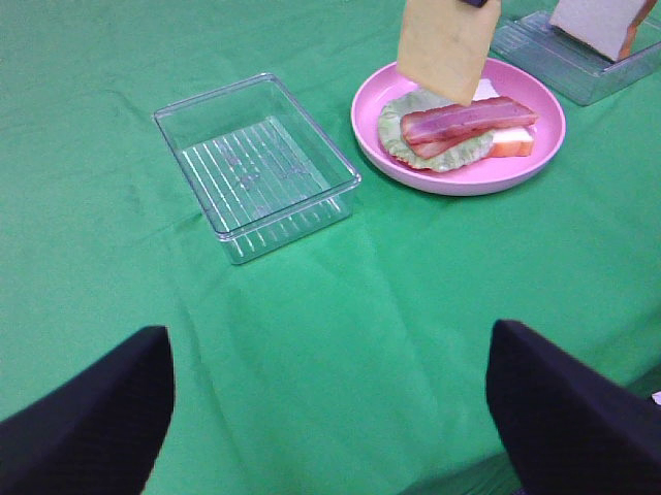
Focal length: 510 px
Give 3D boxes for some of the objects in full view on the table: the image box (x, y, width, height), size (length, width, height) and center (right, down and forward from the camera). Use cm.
1. clear plastic tray: [154, 73, 206, 191], [18.9, 13.0, 4.9], [-7.2, -8.2, 48.5] cm

